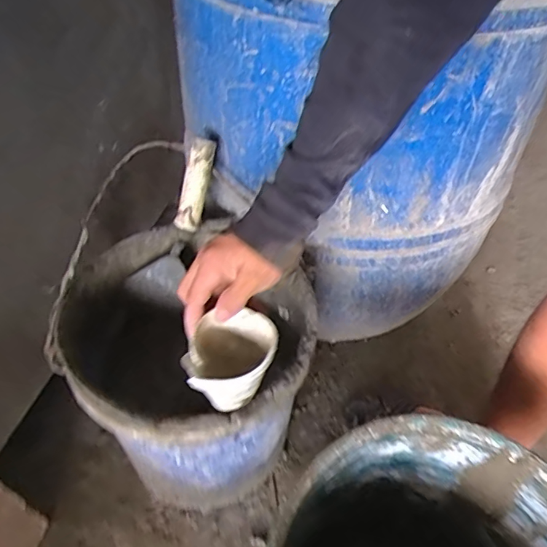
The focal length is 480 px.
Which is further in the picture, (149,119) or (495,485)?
(149,119)

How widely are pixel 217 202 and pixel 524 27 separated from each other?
443 mm

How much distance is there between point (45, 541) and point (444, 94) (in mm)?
784

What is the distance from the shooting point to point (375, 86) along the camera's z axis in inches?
14.68

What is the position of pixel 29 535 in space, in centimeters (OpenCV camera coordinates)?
(-32.7, 35.1, 64.6)

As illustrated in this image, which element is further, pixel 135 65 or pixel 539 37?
pixel 135 65

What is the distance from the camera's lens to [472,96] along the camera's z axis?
1.763 feet

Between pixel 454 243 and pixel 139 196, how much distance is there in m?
0.600

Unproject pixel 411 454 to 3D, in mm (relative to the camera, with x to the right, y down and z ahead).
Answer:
(150, 197, 524)

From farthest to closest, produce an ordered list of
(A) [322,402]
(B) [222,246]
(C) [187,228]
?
(A) [322,402] > (C) [187,228] > (B) [222,246]

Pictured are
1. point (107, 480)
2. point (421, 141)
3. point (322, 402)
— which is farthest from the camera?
point (322, 402)

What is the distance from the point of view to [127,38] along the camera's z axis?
0.738 m

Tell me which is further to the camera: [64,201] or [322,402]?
[322,402]

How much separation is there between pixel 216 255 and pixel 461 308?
74.1cm

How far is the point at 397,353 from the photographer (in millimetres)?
931

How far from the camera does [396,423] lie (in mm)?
483

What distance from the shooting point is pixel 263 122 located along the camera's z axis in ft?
1.934

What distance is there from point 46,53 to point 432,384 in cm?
80.2

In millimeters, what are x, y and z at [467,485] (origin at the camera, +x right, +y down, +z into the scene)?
(221, 242, 549)

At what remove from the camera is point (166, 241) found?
27.18 inches

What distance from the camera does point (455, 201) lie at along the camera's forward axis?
25.62 inches

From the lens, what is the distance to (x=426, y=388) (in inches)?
34.59

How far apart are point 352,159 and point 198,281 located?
16.9 centimetres
